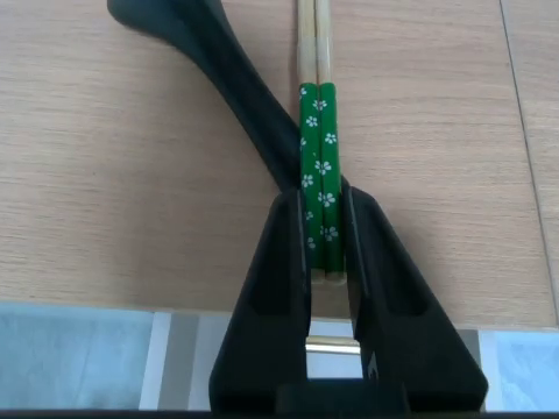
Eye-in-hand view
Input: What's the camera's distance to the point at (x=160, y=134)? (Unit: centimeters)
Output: about 16.6 cm
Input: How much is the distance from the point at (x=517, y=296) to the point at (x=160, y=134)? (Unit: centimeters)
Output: about 16.2 cm
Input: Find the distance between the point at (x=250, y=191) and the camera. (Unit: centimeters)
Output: about 15.6 cm
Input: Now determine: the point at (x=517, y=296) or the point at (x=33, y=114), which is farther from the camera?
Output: the point at (x=33, y=114)
